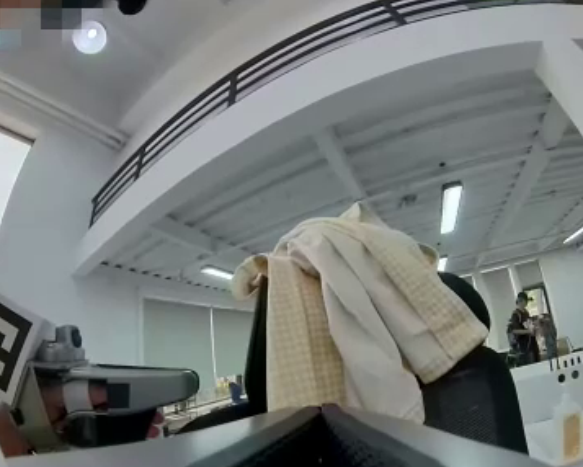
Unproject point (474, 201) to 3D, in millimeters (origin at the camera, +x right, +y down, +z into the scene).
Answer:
(2332, -503, 2704)

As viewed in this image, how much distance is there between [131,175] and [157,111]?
4.372 feet

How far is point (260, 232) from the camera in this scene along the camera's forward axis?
124.40 inches

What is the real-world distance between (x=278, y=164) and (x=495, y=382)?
208.9cm

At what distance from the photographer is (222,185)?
2.307 metres

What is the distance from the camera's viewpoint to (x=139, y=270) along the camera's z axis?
376.5cm

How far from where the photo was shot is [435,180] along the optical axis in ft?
7.311

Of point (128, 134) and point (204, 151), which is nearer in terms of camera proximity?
point (204, 151)

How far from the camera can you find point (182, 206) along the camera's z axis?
250.8cm

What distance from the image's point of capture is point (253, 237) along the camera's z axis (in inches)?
126.73

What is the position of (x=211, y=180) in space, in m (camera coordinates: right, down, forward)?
(-0.584, -0.394, 1.805)

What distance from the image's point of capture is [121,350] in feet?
10.226

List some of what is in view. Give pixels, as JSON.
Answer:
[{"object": "garment", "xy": [371, 297]}]

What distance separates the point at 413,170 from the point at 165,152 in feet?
8.366

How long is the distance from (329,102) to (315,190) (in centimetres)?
119.5

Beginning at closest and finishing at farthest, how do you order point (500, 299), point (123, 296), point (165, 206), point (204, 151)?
point (204, 151) → point (165, 206) → point (123, 296) → point (500, 299)

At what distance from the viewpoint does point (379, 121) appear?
1755mm

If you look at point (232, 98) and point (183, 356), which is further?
point (183, 356)
